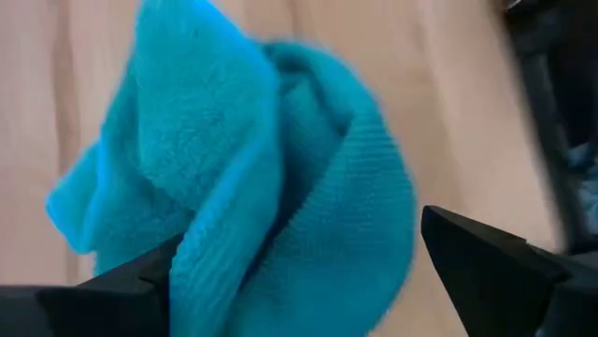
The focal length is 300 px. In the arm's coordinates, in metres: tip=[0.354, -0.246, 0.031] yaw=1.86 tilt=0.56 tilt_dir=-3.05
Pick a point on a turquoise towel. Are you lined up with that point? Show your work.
Turquoise towel: pixel (278, 165)
Spot straight below the gripper: (329, 224)
Gap right in the picture ≈ -0.019 m
Gap up in the picture ≈ 0.015 m
Picture right, in the arm's axes = (cos(yaw), sin(yaw)) = (cos(1.86), sin(1.86)) = (-0.285, 0.958)
Picture up, in the arm's axes = (-sin(yaw), cos(yaw)) = (-0.958, -0.285)
Move = gap right × picture right + gap up × picture up = -0.019 × (-0.285, 0.958) + 0.015 × (-0.958, -0.285) = (-0.009, -0.022) m
New position = tip + move = (0.354, -0.246) + (-0.009, -0.022) = (0.345, -0.268) m
Length of the move = √((-0.009)² + (-0.022)²) = 0.024 m
Lined up (within 0.02 m)? 0.024 ≥ 0.02, so no
